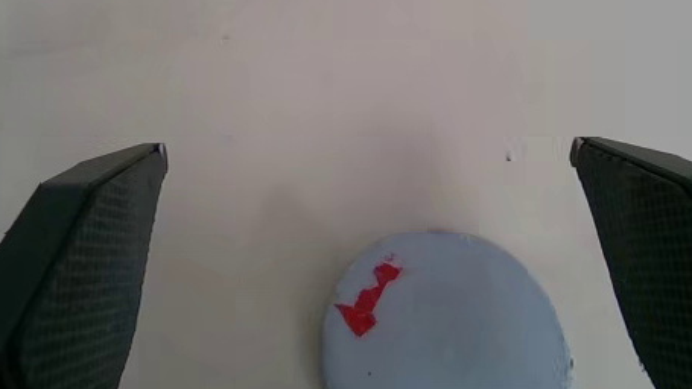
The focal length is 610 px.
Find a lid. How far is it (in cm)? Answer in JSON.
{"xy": [446, 368], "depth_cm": 10.9}
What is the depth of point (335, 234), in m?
0.13
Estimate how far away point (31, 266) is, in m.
0.06
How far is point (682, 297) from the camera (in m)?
0.07
